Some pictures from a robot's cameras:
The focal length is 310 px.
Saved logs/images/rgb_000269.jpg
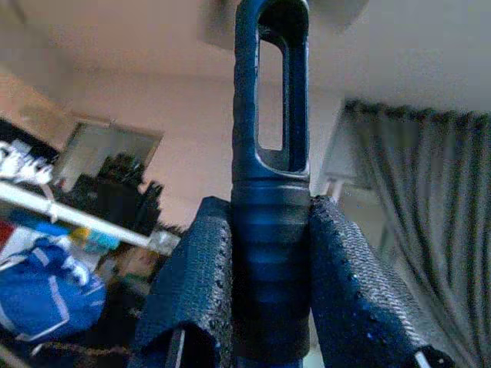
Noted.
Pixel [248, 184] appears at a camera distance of 82 millimeters.
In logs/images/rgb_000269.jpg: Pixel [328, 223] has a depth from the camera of 77 millimeters.
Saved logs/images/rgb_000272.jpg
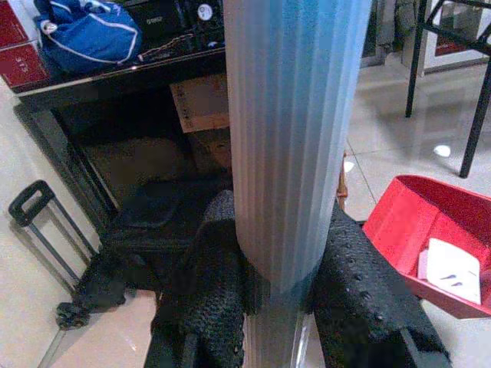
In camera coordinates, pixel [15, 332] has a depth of 849 millimeters.
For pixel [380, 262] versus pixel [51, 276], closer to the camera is pixel [380, 262].
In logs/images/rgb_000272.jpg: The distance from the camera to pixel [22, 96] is 923 millimeters.
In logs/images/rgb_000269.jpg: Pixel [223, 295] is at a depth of 59 millimeters.
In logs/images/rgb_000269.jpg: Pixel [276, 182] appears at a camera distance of 81 millimeters.
